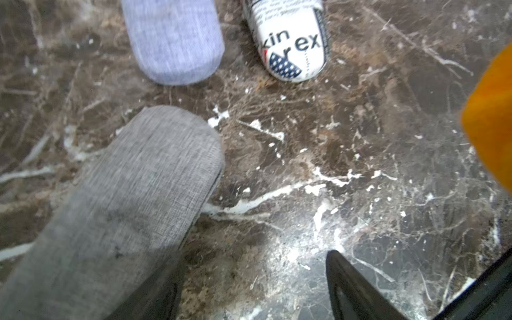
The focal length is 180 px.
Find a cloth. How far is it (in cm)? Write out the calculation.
Location: (175, 34)
Edges: (130, 42), (223, 42)
Size in the image = 223 − 130 = 93 px
True size ≈ 5.8 cm
Distance = focal length × true size / size in the image = 180 × 5.8 / 93 = 11.2 cm
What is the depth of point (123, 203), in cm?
9.1
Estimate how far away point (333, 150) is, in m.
0.17
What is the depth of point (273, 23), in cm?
13.5
